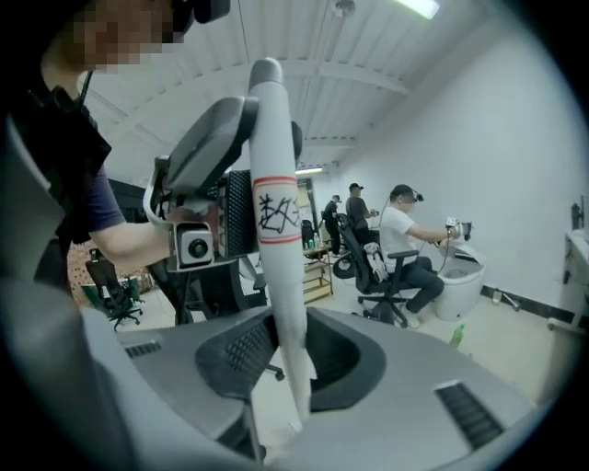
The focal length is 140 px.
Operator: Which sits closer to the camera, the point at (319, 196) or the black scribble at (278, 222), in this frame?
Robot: black scribble at (278, 222)
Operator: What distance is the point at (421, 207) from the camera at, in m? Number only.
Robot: 1.57
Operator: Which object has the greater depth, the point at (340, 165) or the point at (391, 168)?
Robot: point at (340, 165)
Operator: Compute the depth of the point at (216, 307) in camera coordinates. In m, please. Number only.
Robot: 0.57
